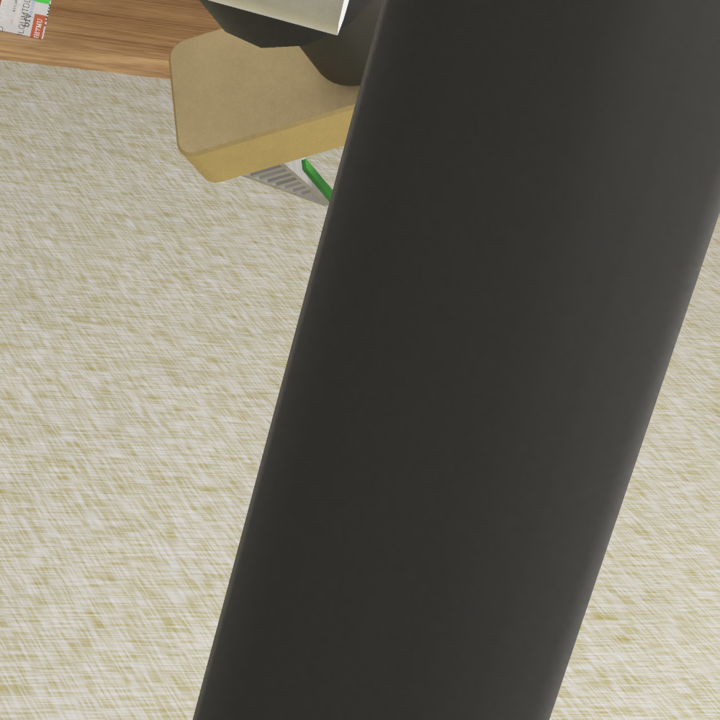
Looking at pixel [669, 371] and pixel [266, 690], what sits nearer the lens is pixel [266, 690].
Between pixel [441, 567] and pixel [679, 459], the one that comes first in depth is pixel [441, 567].
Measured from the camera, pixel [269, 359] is 1.65 metres away.
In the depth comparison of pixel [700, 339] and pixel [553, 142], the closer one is pixel [553, 142].
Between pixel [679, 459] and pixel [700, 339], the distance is 0.24 metres.
